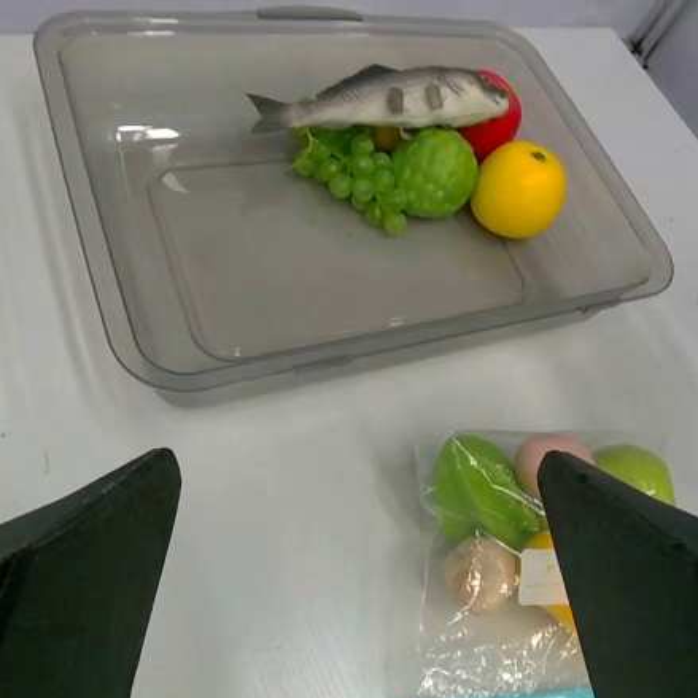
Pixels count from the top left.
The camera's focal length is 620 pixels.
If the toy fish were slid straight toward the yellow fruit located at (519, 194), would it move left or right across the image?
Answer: Right.
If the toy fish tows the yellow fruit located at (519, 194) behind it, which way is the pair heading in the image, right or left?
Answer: Left.
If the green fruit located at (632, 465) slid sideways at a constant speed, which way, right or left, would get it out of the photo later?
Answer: Left.
